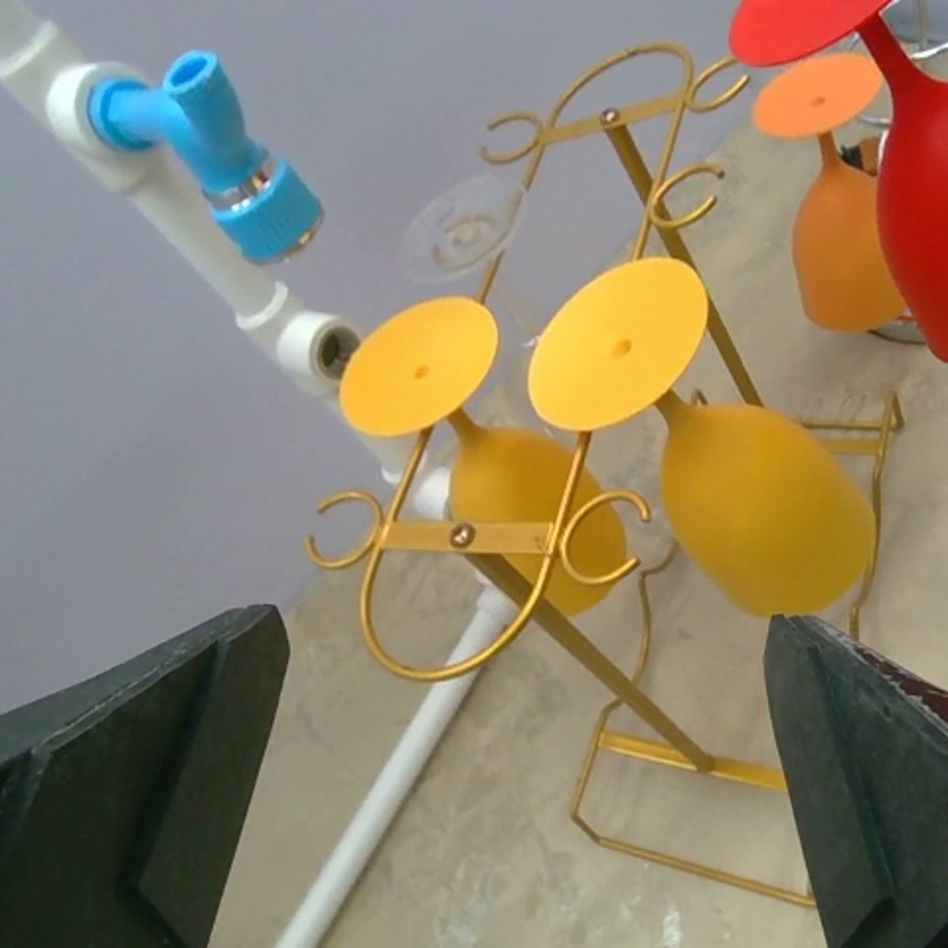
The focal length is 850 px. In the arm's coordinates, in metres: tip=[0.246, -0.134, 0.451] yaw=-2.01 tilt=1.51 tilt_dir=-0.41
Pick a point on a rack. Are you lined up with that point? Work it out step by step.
Rack: pixel (494, 536)
Spot straight below the gripper: below the image
Gap right in the image ≈ -0.064 m
Gap up in the image ≈ 0.095 m
Image right, in the arm's axes = (cos(yaw), sin(yaw)) = (cos(-2.01), sin(-2.01)) = (-0.425, -0.905)
Image up, in the arm's axes = (-sin(yaw), cos(yaw)) = (0.905, -0.425)
Move = gap right × image right + gap up × image up = -0.064 × (-0.425, -0.905) + 0.095 × (0.905, -0.425) = (0.113, 0.018) m
New position = tip + move = (0.246, -0.134) + (0.113, 0.018) = (0.359, -0.116) m
Distance to move = √(0.113² + 0.018²) = 0.114 m
Lined up (within 0.02 m)? 0.114 ≥ 0.02, so no
